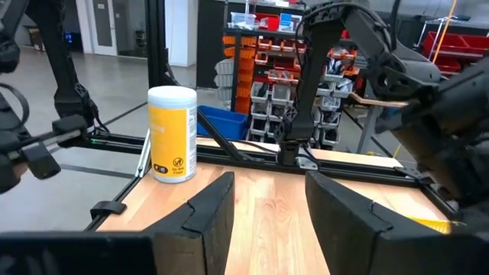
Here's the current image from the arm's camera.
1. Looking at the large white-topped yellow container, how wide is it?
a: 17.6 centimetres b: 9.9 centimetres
b: 9.9 centimetres
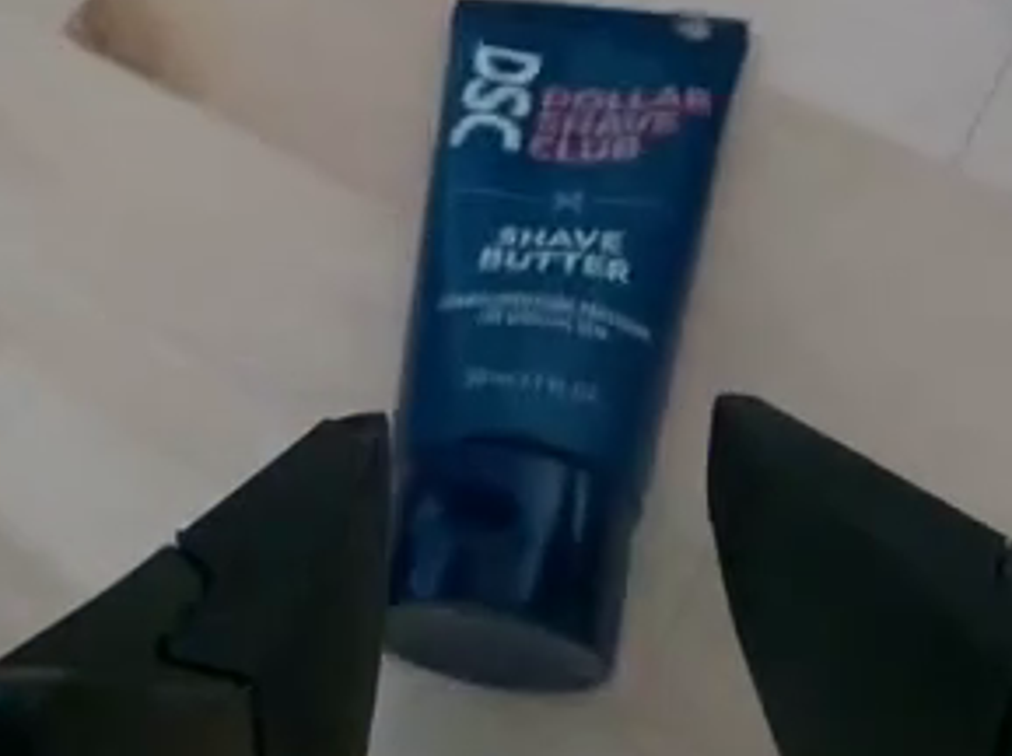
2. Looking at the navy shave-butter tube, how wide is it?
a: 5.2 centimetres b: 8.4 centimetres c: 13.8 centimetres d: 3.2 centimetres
d: 3.2 centimetres
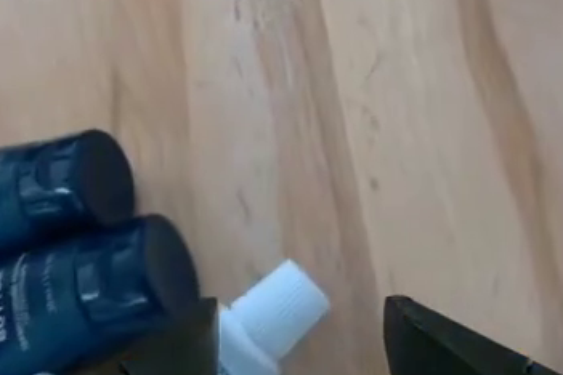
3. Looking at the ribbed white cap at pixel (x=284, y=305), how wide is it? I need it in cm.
1.9 centimetres.
